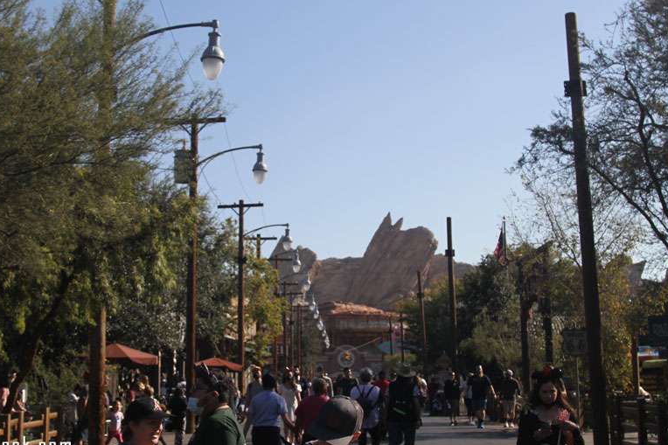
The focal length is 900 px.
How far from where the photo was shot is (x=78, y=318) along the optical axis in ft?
60.8

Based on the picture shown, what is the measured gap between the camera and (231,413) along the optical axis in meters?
5.96

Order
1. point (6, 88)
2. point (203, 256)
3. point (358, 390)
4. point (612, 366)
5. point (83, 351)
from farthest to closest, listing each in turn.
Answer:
point (203, 256), point (83, 351), point (612, 366), point (358, 390), point (6, 88)

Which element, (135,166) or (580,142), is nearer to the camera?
(135,166)

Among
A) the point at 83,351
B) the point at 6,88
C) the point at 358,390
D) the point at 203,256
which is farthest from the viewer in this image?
the point at 203,256

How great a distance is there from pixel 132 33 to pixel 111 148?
2.42 m

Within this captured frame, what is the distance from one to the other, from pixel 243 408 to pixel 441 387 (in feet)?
47.5

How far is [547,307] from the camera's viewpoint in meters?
26.6

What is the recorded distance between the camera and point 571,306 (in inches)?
1117

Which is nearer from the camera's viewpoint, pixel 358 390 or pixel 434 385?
pixel 358 390

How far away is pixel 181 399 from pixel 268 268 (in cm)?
3836

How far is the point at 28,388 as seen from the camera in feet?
86.1

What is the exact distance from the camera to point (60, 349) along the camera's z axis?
32053mm

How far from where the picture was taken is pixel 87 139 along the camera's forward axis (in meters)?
12.4

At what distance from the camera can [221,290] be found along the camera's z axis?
47320 millimetres

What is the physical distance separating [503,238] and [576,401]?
1764 cm

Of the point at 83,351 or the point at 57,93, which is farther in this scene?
the point at 83,351

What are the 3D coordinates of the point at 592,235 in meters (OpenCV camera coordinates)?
(5.13, 0.26, 18.05)

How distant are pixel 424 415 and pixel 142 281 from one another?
97.1 feet

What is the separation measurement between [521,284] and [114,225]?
61.8 feet

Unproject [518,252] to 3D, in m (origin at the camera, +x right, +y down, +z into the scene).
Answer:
(6.21, 1.00, 30.52)

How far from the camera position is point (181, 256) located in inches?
798

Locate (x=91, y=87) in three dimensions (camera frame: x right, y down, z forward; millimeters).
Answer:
(-3568, -1980, 13137)
